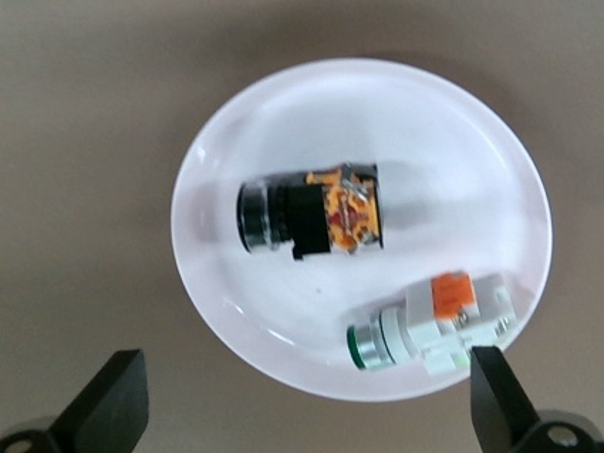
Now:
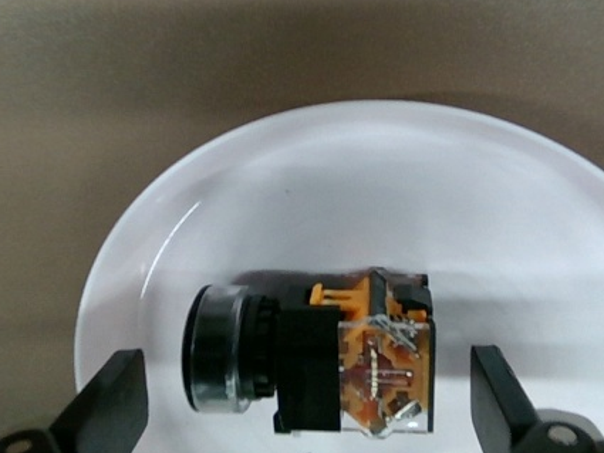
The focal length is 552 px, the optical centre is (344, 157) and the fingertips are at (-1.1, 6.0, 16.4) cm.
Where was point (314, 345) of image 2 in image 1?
[309, 202]
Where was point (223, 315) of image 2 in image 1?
[257, 196]
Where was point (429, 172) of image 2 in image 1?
[371, 101]
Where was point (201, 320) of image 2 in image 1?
[245, 200]
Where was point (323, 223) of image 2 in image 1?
[311, 138]
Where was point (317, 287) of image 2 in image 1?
[310, 174]
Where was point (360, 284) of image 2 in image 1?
[336, 171]
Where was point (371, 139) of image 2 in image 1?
[336, 85]
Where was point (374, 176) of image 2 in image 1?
[339, 107]
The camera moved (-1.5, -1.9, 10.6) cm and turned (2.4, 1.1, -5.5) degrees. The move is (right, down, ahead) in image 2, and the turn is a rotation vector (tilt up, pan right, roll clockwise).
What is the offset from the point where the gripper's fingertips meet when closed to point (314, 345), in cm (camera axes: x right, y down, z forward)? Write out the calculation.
Same point in image 1: (309, 202)
Lens distortion: small
Without the rotation = (309, 202) rotated by (-2.4, -1.1, 5.5) degrees = (293, 221)
Parallax in y = 221 − 345 = -124 px
Pixels from centre = 221 − 157 = 64 px
Depth = (focal length × move down − pixels from centre × move ahead) / parallax = (552 × (-1.9) − 64 × 10.6) / (-124) = (-1048.8 − 678.4) / (-124) = -1727.2 / (-124) = 13.9 cm
Right of the camera = (x − centre x) × depth / focal length = (314 − 344) × 13.9 / 552 = -0.8 cm
Down from the camera = (y − centre y) × depth / focal length = (345 − 157) × 13.9 / 552 = 4.7 cm
From the fingertips = (right, down, depth) − fingertips = (-0.8, 4.7, 13.9) − (-1.1, 6.0, 16.4) = (0.3, -1.3, -2.5) cm
Between the fingers? maybe
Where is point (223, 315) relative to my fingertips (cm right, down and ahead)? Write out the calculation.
Same point in image 1: (257, 196)
Lens distortion: small
Without the rotation = (257, 196) rotated by (-2.4, -1.1, 5.5) degrees = (241, 210)
Parallax in y = 210 − 315 = -105 px
Pixels from centre = 210 − 157 = 53 px
Depth = (focal length × move down − pixels from centre × move ahead) / parallax = (552 × (-1.9) − 53 × 10.6) / (-105) = (-1048.8 − 561.8) / (-105) = -1610.6 / (-105) = 15.3 cm
Right of the camera = (x − centre x) × depth / focal length = (223 − 344) × 15.3 / 552 = -3.4 cm
Down from the camera = (y − centre y) × depth / focal length = (315 − 157) × 15.3 / 552 = 4.4 cm
From the fingertips = (right, down, depth) − fingertips = (-3.4, 4.4, 15.3) − (-1.1, 6.0, 16.4) = (-2.3, -1.6, -1.1) cm
Between the fingers? maybe
